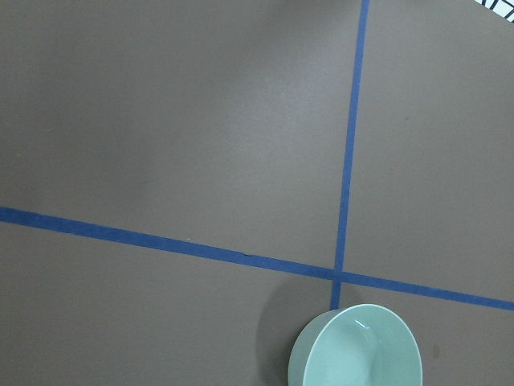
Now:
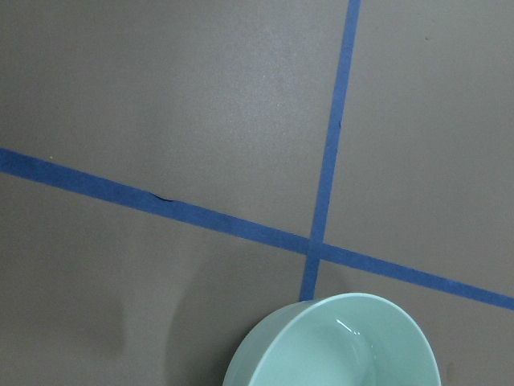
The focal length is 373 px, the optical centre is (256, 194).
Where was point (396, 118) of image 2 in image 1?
[386, 181]
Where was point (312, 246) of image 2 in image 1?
[335, 274]
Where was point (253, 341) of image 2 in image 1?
[306, 335]
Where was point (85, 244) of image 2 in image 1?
[209, 286]
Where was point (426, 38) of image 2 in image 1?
[406, 119]
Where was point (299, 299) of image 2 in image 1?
[330, 309]
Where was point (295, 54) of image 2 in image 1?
[316, 150]
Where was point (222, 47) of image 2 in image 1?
[272, 155]
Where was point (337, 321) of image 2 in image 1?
[355, 321]
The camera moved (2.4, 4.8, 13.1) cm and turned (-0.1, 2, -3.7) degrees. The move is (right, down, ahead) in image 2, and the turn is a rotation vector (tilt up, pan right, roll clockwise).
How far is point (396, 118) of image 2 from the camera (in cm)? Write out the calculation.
Same point in image 1: (386, 181)
Lens distortion: small
Corrected for the turn = (386, 181) rotated by (0.1, -2, 3.7) degrees = (372, 188)
Parallax in y = 188 - 118 = 70 px
Pixels from centre = 188 - 194 = -6 px
Depth = (focal length * move down - pixels from centre * move ahead) / parallax = (373 * 4.8 - (-6) * 13.1) / 70 = (1790.4 - (-78.6)) / 70 = 1869 / 70 = 26.7 cm
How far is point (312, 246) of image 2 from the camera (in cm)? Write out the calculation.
Same point in image 1: (335, 274)
Lens distortion: small
Corrected for the turn = (335, 274) rotated by (0.1, -2, 3.7) degrees = (316, 277)
Parallax in y = 277 - 246 = 31 px
Pixels from centre = 277 - 194 = 83 px
Depth = (focal length * move down - pixels from centre * move ahead) / parallax = (373 * 4.8 - 83 * 13.1) / 31 = (1790.4 - 1087.3) / 31 = 703.1 / 31 = 22.7 cm
